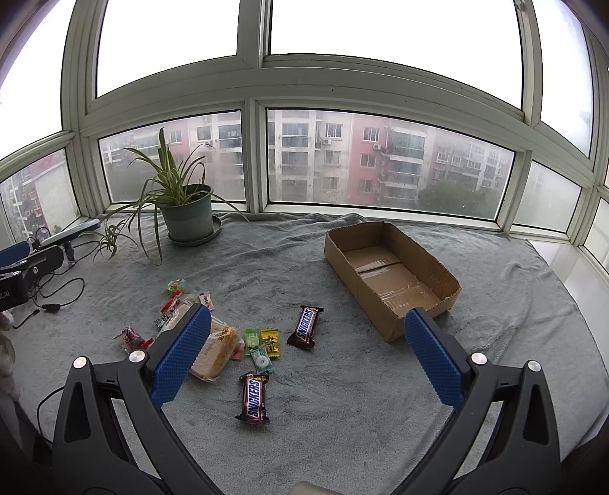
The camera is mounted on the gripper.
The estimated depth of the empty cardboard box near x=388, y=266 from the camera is 48.2 centimeters.
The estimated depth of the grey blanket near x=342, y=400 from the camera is 24.9 centimeters.
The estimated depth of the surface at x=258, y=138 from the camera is 55.1 centimeters.
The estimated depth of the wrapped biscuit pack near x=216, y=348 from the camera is 26.4 centimeters.
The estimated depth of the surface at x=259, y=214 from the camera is 64.3 centimeters.
